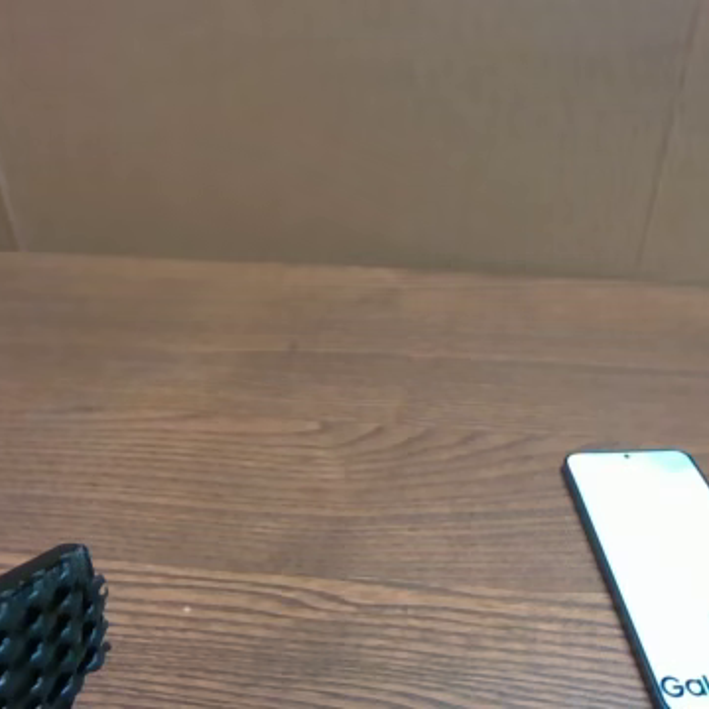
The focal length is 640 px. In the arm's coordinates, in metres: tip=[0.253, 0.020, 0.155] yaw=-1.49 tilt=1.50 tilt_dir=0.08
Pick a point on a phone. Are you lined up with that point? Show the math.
Phone: pixel (676, 560)
Going straight down, the gripper lands: below the picture
Offset right in the picture ≈ 0.132 m
Offset up in the picture ≈ 0.149 m
Picture right, in the arm's axes = (cos(yaw), sin(yaw)) = (cos(-1.49), sin(-1.49)) = (0.081, -0.997)
Picture up, in the arm's axes = (-sin(yaw), cos(yaw)) = (0.997, 0.081)
Move = offset right × picture right + offset up × picture up = 0.132 × (0.081, -0.997) + 0.149 × (0.997, 0.081) = (0.159, -0.120) m
New position = tip + move = (0.253, 0.020) + (0.159, -0.120) = (0.412, -0.100) m
Length of the move = √(0.159² + (-0.120)²) = 0.199 m
Lined up (within 0.02 m)? 0.199 ≥ 0.02, so no
